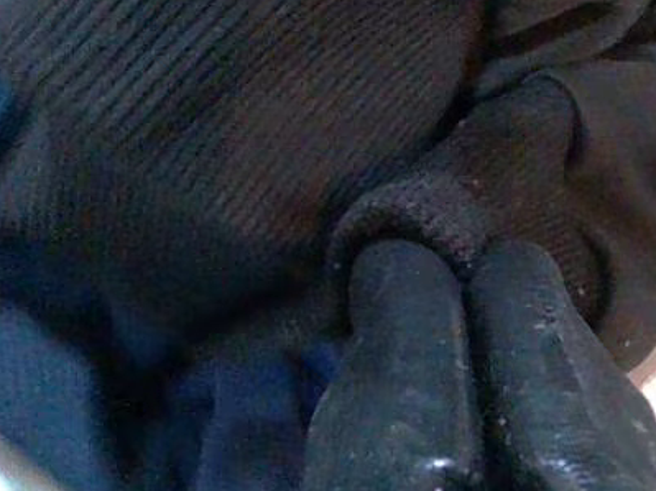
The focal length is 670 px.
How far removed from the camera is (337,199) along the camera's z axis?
103 millimetres

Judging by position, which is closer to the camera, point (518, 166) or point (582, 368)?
point (582, 368)

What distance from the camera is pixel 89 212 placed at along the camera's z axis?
0.337 ft

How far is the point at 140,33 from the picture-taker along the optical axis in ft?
0.27

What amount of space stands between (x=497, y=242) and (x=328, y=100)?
0.03 meters

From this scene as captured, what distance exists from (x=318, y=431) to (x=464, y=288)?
29 millimetres

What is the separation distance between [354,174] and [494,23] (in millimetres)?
38

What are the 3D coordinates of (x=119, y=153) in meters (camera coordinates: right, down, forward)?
(-0.027, -0.012, 0.090)

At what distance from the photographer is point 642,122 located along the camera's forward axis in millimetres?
124

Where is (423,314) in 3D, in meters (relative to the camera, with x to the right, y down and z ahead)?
(0.010, 0.007, 0.070)

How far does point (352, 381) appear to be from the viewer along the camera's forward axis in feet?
0.21

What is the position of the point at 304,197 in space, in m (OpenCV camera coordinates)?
(-0.003, -0.007, 0.100)

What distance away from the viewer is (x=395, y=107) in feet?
0.34

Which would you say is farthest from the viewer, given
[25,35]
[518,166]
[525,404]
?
[518,166]

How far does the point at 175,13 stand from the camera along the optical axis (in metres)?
0.08

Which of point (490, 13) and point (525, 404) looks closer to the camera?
point (525, 404)

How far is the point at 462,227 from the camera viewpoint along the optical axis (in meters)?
0.09

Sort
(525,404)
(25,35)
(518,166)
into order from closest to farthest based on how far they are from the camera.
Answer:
(525,404), (25,35), (518,166)

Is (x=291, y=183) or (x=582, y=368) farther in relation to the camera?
(x=291, y=183)

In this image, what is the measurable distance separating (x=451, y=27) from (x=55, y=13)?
2.20 inches

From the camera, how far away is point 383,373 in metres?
0.06

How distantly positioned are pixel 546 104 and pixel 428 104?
0.02 metres
